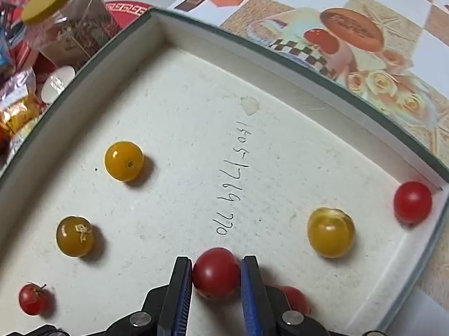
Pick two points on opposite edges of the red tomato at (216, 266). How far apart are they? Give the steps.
Actual size ≈ 2.4 cm
Endpoints: (216, 247), (216, 300)
Size in the image = 300 - 247 = 53 px
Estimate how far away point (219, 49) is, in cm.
15.3
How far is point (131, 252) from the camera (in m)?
0.145
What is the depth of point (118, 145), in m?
0.142
